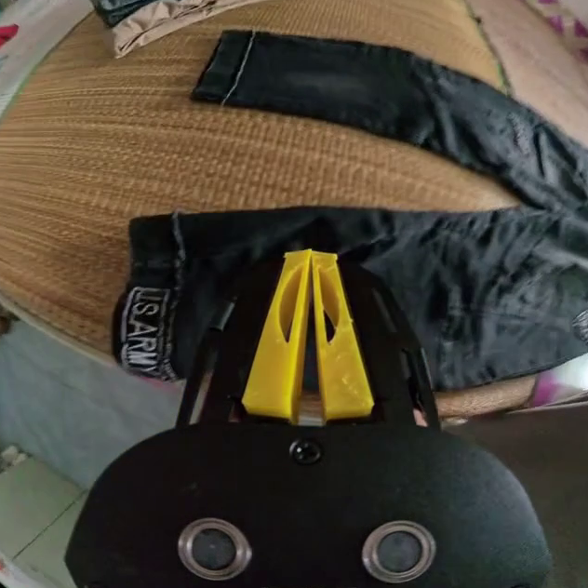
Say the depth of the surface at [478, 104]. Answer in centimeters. 41.4
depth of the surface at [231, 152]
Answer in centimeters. 36.6
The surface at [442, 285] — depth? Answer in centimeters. 37.7
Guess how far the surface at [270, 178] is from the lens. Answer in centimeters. 36.8
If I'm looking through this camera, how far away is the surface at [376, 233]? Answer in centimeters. 36.4
